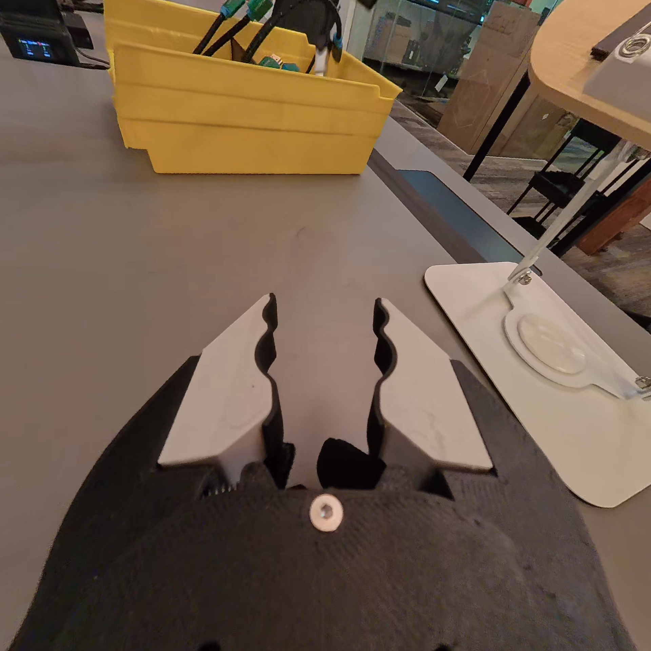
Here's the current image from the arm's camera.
For this photo, is the spot at pixel (x=500, y=425) or the spot at pixel (x=594, y=31) closer to the camera? Answer in a sentence.
The spot at pixel (x=500, y=425) is closer.

From where the camera stands, is the spot at pixel (x=634, y=138) or the spot at pixel (x=185, y=110) closer? Answer in a sentence.
The spot at pixel (x=634, y=138) is closest.

Compute the depth of the spot at pixel (x=152, y=286) in camera coordinates. Tell me briefly.
8.1 inches or so.

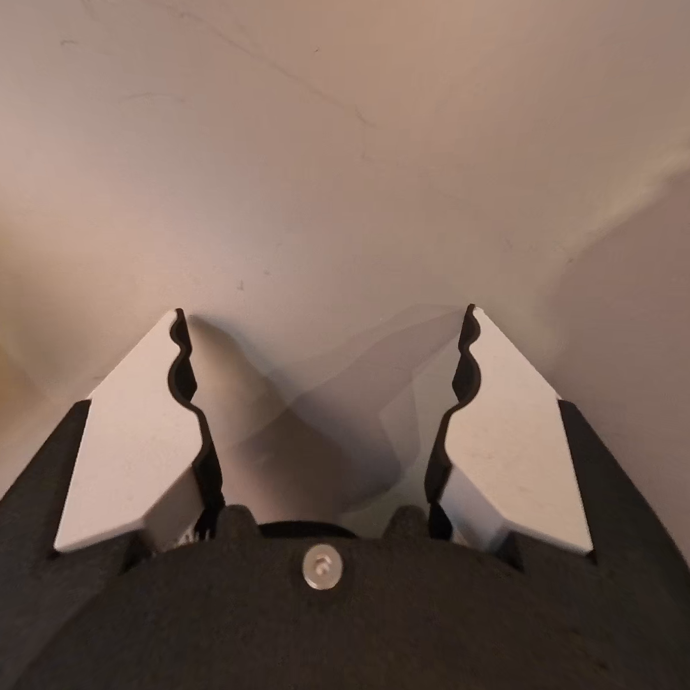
For this photo, is the spot at pixel (x=167, y=451) or the spot at pixel (x=145, y=20) closer to the camera? Answer in a sentence.
The spot at pixel (x=167, y=451) is closer.

Compute the depth of the spot at pixel (x=167, y=174) in camera coordinates. Tell me briefly.
5.8 inches or so.

